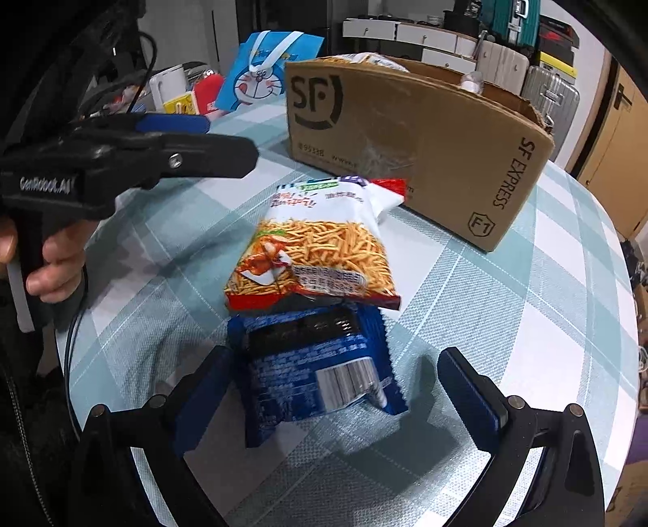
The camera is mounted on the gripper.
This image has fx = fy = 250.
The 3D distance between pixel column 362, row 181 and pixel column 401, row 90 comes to 3.0 in.
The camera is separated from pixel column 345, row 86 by 5.7 in.
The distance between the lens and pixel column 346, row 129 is 6.9 in.
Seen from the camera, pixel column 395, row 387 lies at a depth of 4.1 in.
